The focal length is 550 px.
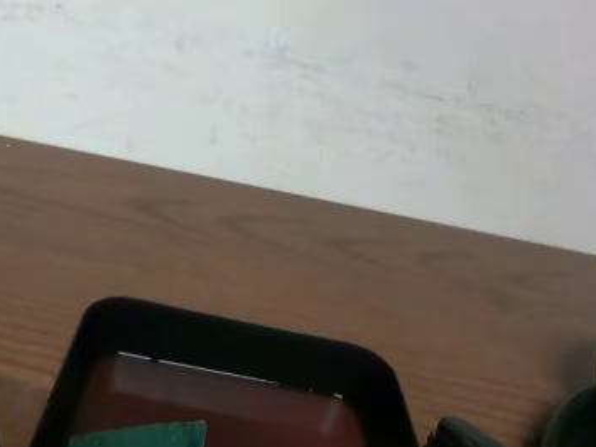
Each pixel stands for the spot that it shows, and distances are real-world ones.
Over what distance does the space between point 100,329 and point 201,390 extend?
7.1cm

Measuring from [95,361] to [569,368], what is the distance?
38.8cm

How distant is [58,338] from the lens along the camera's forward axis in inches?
12.76

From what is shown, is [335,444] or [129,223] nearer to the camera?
[335,444]

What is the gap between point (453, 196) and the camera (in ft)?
2.21

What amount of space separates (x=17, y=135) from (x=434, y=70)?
0.44 metres

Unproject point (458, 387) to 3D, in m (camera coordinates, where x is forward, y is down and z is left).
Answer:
(0.415, 0.120, -0.115)

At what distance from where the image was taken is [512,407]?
41.4 centimetres

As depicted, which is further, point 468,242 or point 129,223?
point 468,242

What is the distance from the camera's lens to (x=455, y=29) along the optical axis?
22.70 inches

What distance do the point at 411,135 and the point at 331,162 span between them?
89 millimetres

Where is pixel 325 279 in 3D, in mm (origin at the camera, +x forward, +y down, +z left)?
(490, 49, -22)

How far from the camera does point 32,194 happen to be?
0.46 m

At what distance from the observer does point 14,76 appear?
0.52 meters

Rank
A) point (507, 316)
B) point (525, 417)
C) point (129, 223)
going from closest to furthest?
point (525, 417)
point (129, 223)
point (507, 316)

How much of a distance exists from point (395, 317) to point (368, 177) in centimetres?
21.4

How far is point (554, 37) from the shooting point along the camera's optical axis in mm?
600

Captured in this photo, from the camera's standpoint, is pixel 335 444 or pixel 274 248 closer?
pixel 335 444

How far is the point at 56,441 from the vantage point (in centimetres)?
24.4

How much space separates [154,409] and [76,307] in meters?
0.10

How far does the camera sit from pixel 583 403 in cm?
40.7

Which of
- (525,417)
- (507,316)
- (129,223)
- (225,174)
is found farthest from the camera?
(225,174)

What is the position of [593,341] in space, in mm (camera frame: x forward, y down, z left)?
(543, 110, -268)
